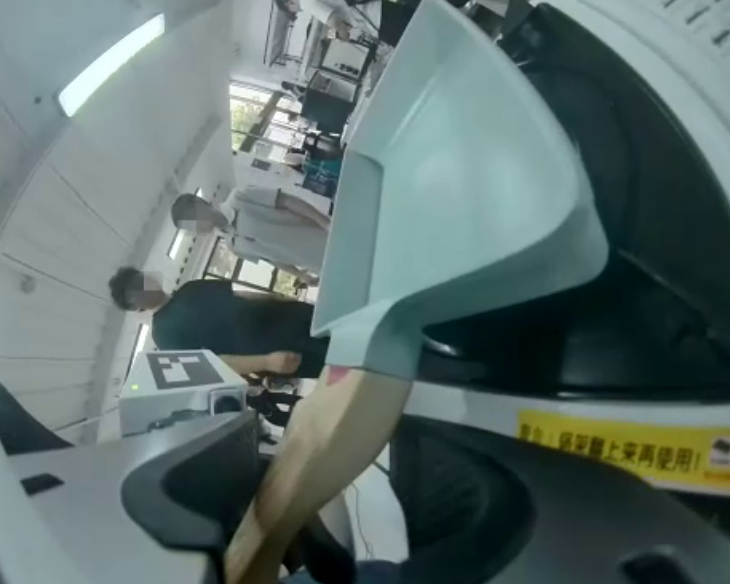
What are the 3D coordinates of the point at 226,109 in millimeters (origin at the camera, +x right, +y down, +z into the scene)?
(-2086, -2969, 2901)

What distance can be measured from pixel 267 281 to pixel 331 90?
3.887 m

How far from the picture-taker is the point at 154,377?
0.431 feet

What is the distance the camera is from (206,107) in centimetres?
262.1

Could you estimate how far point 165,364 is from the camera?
0.155m

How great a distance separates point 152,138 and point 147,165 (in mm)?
323

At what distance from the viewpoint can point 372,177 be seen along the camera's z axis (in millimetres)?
219

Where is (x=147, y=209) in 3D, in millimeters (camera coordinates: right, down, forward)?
(-2682, -1079, 2212)

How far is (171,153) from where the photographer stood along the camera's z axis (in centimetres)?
229.5

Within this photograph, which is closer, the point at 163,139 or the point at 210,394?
the point at 210,394

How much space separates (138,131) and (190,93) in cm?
107.9

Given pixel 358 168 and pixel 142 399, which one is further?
pixel 358 168

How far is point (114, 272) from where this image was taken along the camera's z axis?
1838 millimetres

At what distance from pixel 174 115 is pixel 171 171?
30.60 inches

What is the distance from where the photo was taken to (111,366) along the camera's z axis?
1.831m

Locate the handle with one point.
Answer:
(310, 476)

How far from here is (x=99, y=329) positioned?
1.708m

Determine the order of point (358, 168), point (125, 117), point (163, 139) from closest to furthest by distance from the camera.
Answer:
point (358, 168) → point (125, 117) → point (163, 139)
